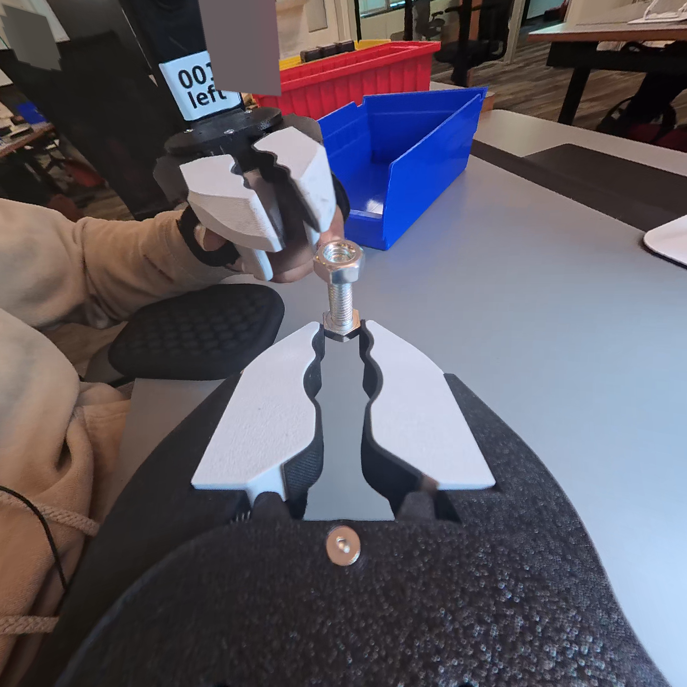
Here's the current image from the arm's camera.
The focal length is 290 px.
depth from camera for the spot at (x=35, y=560)
6.4 inches
Which of these is closer to the viewer: the spot at (x=36, y=415) or the spot at (x=228, y=214)?
The spot at (x=228, y=214)
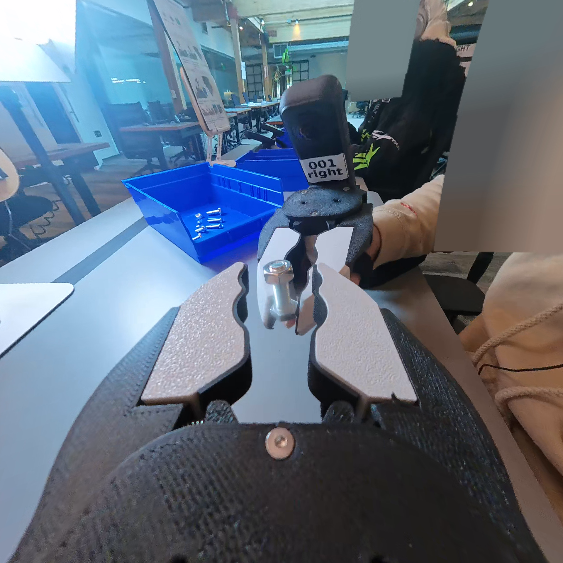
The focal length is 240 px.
depth from camera for the spot at (x=410, y=228)
12.3 inches
Which of these is closer to the viewer: the spot at (x=51, y=390) or the spot at (x=428, y=428)?
The spot at (x=428, y=428)
